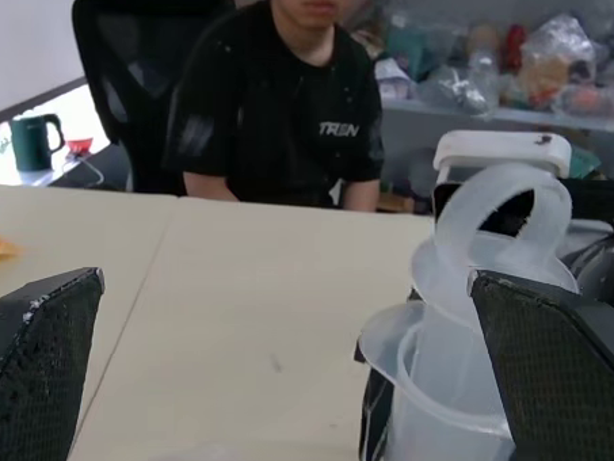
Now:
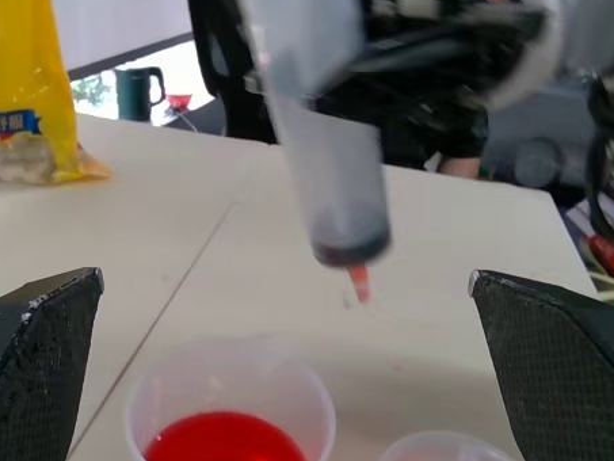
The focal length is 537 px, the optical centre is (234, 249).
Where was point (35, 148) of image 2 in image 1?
out of view
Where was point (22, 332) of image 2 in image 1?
on the gripper
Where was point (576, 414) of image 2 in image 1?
on the gripper
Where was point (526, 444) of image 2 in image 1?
on the gripper
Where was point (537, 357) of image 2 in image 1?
on the gripper
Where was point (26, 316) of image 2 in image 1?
on the gripper
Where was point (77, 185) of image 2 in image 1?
out of view
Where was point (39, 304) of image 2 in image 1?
on the gripper
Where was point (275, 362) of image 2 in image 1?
out of view
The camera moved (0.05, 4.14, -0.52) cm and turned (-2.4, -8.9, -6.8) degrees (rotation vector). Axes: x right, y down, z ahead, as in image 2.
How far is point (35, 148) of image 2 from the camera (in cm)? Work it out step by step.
Same point in image 1: out of view, so can't triangulate
Depth ≈ 56.6 cm
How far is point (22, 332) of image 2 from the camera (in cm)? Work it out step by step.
Same point in image 1: it moves with the camera, so can't triangulate
Depth ≈ 7.0 cm
